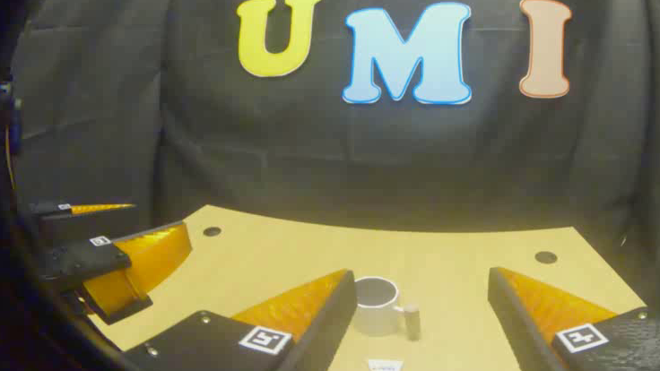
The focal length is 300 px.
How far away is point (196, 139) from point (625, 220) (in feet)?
4.953

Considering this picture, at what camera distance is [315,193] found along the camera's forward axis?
90.1 cm

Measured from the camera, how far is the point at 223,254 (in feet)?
2.095

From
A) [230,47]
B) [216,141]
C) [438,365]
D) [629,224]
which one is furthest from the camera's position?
[216,141]

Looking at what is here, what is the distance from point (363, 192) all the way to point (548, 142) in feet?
1.741

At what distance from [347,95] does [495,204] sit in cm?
52.8

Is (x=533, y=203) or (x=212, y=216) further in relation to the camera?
(x=212, y=216)

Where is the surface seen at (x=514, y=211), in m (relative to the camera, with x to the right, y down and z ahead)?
(0.493, 0.092, 0.688)

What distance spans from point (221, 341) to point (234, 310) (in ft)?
1.492

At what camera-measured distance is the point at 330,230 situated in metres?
0.744

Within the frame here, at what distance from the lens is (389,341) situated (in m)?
0.380

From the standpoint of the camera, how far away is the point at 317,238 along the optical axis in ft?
2.323

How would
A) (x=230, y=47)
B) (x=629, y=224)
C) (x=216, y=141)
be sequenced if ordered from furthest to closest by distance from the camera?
(x=216, y=141), (x=230, y=47), (x=629, y=224)

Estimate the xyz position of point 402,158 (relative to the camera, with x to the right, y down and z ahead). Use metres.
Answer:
(0.188, -0.082, 0.749)

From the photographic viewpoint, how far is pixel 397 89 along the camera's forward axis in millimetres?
697

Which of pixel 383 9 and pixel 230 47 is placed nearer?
pixel 383 9

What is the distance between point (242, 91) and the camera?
35.44 inches

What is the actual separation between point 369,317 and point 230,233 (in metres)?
0.489

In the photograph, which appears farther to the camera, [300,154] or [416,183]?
[300,154]

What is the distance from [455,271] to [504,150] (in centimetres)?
37.1

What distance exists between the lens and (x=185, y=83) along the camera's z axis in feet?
3.259

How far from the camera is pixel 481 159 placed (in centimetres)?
66.9

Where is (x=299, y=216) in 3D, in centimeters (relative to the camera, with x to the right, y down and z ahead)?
(-10.1, 11.2, 95.4)
